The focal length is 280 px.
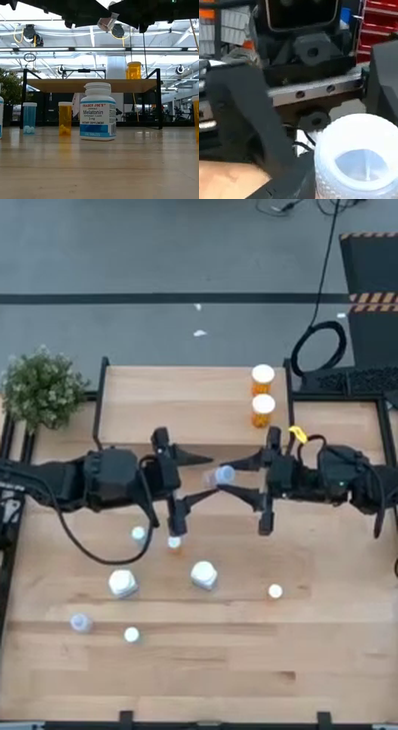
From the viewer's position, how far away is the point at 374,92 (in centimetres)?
16.1

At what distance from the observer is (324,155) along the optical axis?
9.6cm

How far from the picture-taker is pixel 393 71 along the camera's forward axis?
158 millimetres

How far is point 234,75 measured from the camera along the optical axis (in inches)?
6.06

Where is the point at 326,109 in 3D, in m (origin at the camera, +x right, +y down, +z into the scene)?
(0.020, 0.008, 0.200)

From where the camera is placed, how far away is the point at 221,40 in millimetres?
2614

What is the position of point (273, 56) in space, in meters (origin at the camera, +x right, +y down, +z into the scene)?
(-0.015, -0.027, 0.185)

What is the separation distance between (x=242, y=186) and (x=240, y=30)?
224.9 centimetres

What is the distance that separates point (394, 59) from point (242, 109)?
9.0cm

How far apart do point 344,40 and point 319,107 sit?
49 millimetres

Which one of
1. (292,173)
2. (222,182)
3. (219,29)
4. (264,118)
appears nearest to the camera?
(292,173)

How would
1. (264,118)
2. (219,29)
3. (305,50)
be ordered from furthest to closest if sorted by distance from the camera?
1. (219,29)
2. (305,50)
3. (264,118)

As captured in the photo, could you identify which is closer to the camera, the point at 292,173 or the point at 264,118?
the point at 292,173

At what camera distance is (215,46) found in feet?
8.58

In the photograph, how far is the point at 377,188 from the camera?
3.50 inches

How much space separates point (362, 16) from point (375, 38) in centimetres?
35.8

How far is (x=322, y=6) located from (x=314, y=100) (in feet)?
0.20

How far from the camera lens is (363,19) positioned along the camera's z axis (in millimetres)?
3897

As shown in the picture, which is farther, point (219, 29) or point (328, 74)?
point (219, 29)

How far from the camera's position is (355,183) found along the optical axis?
3.55 inches

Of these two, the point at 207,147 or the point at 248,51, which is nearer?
the point at 207,147

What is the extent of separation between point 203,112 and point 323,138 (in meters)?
0.10

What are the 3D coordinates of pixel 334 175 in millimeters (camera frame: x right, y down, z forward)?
(12, 26, 92)
